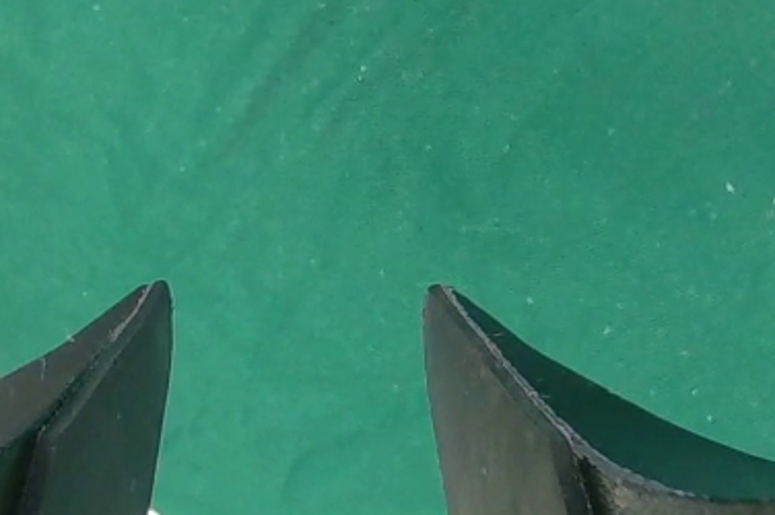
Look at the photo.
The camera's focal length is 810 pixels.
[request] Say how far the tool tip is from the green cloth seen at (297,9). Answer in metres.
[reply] roughly 0.134 m
